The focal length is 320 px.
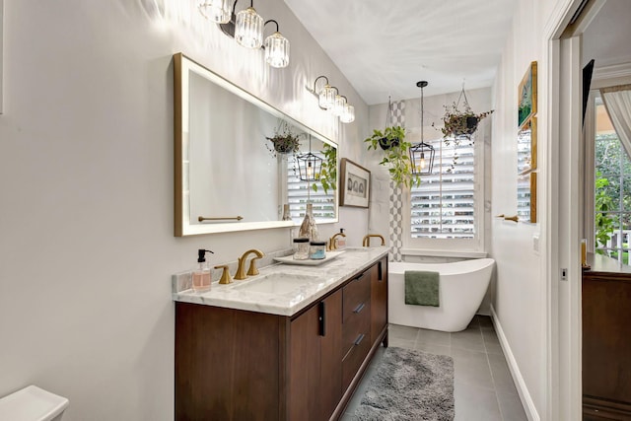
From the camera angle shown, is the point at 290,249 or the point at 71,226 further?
the point at 290,249

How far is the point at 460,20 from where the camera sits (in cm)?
257

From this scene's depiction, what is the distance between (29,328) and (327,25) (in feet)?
8.82

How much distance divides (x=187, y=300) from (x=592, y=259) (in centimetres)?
265

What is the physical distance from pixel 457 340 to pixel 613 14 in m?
2.87

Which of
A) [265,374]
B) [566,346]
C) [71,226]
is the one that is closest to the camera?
[71,226]

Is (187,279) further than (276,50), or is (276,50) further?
(276,50)

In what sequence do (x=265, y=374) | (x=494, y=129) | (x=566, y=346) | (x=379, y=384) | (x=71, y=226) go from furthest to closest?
(x=494, y=129) > (x=379, y=384) > (x=566, y=346) > (x=265, y=374) > (x=71, y=226)

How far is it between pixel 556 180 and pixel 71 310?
2.09m

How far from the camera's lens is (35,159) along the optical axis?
94 cm

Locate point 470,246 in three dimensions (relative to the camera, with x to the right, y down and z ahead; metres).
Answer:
(1.95, 0.46, 4.02)

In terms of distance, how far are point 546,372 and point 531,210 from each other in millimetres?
855

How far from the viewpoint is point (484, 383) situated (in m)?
2.35

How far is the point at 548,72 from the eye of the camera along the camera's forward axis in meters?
1.61

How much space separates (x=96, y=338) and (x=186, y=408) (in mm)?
541

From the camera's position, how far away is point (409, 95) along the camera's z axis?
13.7 feet

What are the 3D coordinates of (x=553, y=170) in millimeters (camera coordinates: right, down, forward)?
(1171, -199, 1572)

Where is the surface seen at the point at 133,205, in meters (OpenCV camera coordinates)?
(-0.70, -0.02, 1.22)

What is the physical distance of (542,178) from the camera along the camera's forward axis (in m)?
1.67

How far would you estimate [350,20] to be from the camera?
2.56 m

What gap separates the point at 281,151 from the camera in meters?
2.27

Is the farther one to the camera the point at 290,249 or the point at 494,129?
the point at 494,129

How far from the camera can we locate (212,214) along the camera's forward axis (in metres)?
1.62
